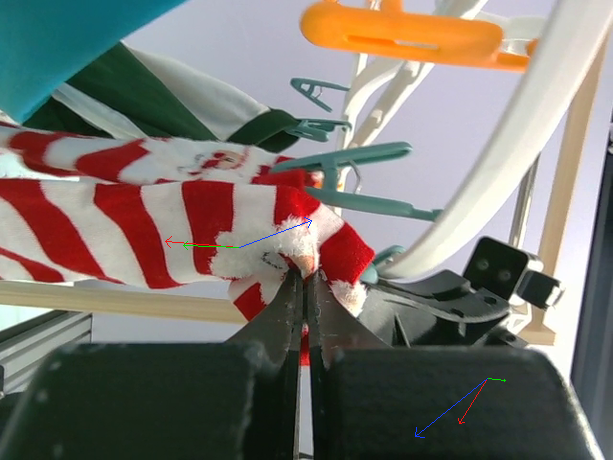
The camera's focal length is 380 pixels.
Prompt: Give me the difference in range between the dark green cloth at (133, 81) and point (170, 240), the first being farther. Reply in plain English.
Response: 8.3 inches behind.

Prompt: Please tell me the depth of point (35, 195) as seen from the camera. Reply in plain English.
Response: Estimated at 6.9 inches.

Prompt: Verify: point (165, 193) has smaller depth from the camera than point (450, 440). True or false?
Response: False

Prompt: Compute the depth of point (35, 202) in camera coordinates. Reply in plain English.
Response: Close to 6.8 inches.

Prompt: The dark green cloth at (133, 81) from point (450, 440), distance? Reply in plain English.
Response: Around 16.9 inches.

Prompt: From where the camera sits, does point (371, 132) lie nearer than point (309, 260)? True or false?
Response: False

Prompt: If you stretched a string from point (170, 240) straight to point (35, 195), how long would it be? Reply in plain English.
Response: About 2.7 inches, straight-line.

